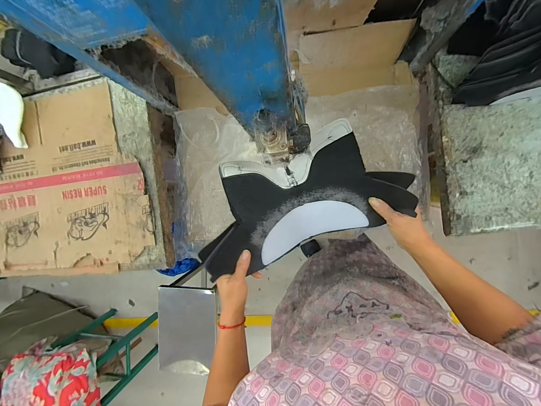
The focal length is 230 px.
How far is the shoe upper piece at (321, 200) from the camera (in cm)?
39.4
